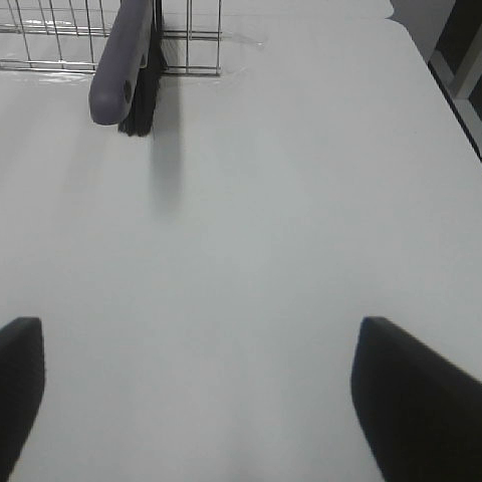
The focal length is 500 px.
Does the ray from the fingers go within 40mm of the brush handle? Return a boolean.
False

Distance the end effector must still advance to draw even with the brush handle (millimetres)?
About 304mm.

